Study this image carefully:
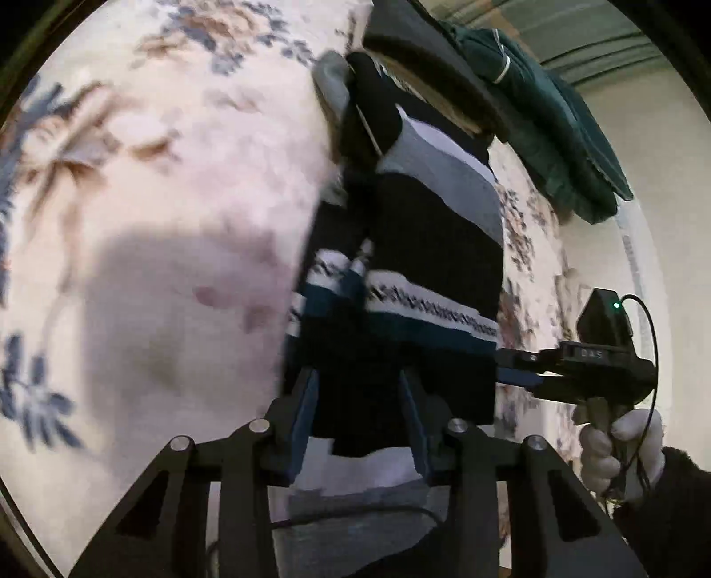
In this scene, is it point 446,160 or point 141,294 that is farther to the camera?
point 446,160

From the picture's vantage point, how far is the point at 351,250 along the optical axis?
0.151 m

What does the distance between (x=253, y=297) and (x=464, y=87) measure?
14.16 inches

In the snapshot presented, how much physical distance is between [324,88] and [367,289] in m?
0.182

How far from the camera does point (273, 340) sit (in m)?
0.134

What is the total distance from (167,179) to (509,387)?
1.476 feet

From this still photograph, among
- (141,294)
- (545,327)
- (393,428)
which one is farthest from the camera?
(545,327)

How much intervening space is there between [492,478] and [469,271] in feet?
0.516

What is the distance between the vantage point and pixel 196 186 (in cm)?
11.7

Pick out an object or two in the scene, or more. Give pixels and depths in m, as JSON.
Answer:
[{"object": "dark green garment", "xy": [556, 134], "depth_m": 0.510}]

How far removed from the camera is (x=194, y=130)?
11.7 cm

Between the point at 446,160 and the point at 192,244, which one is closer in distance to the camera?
the point at 192,244

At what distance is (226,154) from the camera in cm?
12.9

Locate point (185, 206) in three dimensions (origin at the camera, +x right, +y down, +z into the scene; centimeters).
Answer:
(-9.0, -4.9, 11.3)

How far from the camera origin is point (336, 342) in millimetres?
136

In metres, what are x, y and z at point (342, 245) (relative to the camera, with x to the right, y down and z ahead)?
(-0.009, -0.032, 0.151)

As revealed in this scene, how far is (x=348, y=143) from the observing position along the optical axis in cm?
18.0

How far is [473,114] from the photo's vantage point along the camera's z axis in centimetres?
29.8
